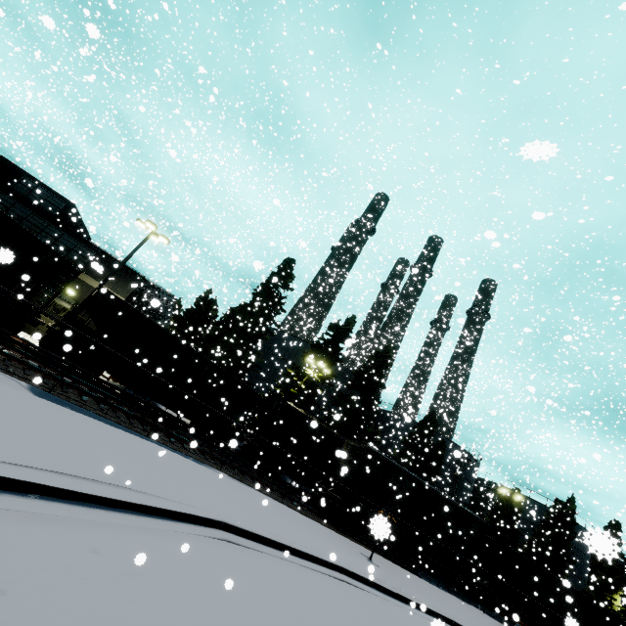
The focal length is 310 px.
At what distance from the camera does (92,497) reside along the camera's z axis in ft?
18.9

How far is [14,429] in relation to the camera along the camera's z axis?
6.11 metres

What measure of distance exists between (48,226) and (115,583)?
93.4 feet

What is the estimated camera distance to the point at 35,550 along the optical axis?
3959 mm

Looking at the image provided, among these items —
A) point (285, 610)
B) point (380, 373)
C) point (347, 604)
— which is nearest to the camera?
point (285, 610)

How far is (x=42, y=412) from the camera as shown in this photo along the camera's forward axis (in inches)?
316

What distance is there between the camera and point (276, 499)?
1652cm

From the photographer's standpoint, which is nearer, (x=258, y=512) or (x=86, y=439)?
(x=86, y=439)

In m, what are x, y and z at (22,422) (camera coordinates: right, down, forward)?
(-6.24, 2.34, 6.71)

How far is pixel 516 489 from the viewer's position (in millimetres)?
38719

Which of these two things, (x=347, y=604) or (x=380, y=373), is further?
(x=380, y=373)

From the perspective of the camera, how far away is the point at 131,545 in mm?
5277

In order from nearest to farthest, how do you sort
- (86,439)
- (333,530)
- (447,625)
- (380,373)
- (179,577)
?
1. (179,577)
2. (86,439)
3. (447,625)
4. (333,530)
5. (380,373)

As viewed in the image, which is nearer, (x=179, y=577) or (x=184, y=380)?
(x=179, y=577)

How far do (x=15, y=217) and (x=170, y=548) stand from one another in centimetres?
2877

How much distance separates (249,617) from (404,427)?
41.1m

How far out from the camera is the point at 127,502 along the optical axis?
20.7ft

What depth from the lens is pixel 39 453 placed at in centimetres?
582

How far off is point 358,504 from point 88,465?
1677 cm

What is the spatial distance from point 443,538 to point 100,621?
23.2m

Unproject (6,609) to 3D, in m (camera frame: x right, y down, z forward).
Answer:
(-2.97, 2.88, 3.04)

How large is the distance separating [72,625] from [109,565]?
1.31 metres

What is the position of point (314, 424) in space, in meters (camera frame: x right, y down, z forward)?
(0.03, 2.51, 7.02)
